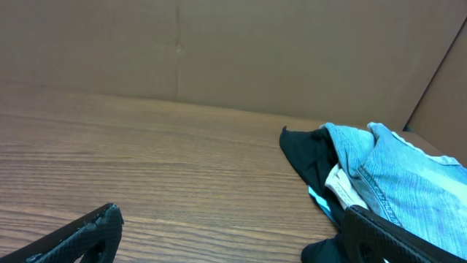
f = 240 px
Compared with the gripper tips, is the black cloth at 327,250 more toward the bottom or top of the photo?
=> bottom
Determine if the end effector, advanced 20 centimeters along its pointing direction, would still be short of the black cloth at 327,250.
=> no
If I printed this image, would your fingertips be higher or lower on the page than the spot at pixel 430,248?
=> higher
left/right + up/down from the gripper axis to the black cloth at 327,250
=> right 106 millimeters, then down 159 millimeters
